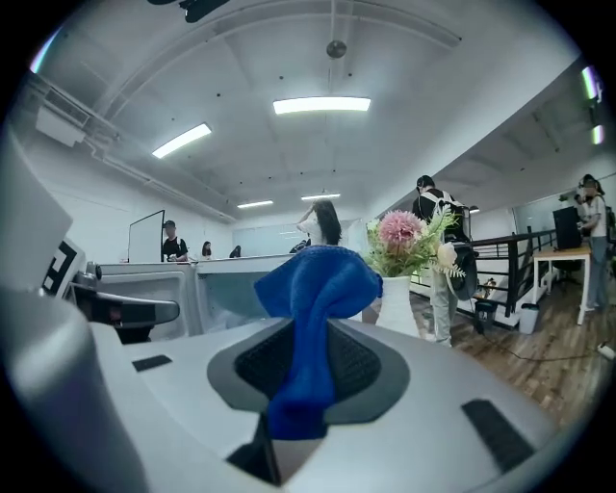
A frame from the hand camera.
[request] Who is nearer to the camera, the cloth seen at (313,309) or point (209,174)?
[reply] The cloth seen at (313,309).
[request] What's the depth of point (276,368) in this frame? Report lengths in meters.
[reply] 0.078 meters.
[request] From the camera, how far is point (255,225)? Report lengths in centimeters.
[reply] 527.5 centimeters.
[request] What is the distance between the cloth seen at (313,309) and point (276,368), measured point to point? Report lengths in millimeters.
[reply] 48 millimeters.
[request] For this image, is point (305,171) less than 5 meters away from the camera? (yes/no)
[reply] Yes.
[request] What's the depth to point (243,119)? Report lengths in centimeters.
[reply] 213.1 centimeters.
